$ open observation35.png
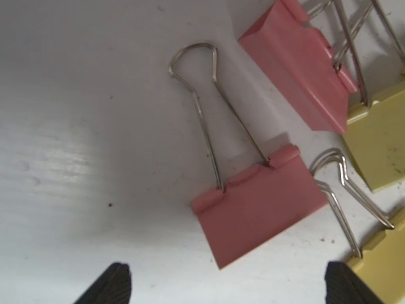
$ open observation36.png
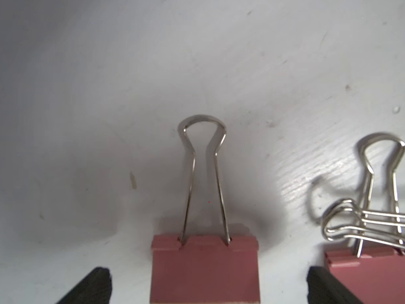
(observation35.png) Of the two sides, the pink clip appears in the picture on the right.
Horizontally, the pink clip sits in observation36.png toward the right.
